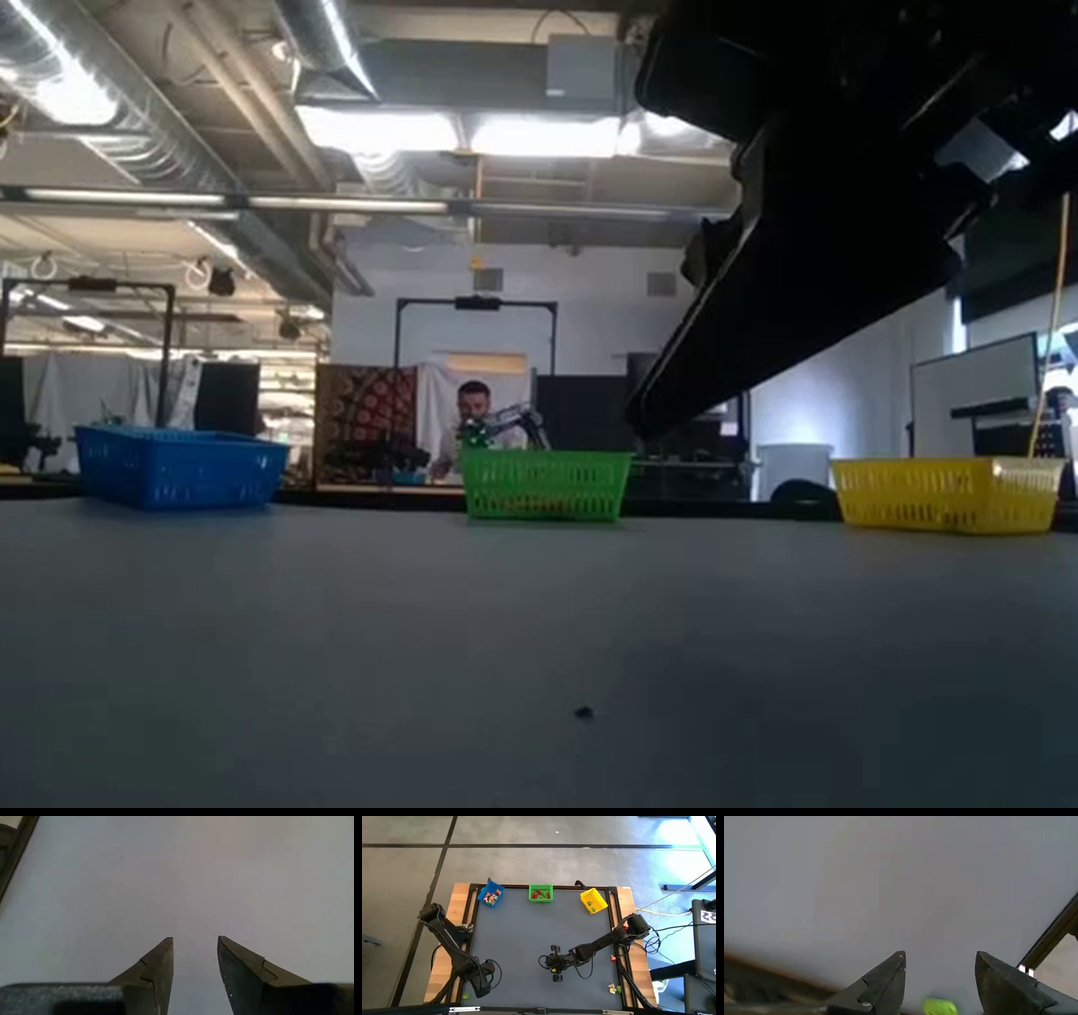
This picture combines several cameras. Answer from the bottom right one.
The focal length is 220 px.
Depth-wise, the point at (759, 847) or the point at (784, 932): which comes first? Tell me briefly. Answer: The point at (759, 847) is closest.
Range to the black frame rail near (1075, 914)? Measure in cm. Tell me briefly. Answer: Depth: 19.7 centimeters.
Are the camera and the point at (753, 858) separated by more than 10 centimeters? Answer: yep
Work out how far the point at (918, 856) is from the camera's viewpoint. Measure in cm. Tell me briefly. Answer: The point at (918, 856) sits about 17.5 centimeters away.
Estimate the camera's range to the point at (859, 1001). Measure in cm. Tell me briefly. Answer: The depth is 5.8 centimeters.
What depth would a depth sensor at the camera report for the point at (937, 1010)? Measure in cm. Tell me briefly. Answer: Estimated at 23.5 centimeters.
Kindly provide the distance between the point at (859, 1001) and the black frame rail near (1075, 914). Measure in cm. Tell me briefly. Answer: It comes to 22.4 centimeters.
